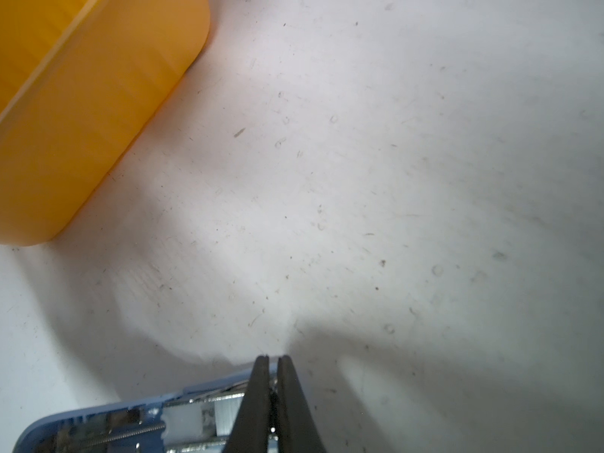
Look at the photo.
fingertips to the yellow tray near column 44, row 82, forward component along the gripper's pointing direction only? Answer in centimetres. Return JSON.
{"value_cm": 7.9}

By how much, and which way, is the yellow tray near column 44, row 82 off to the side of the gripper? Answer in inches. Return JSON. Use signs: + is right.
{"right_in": -4.3}

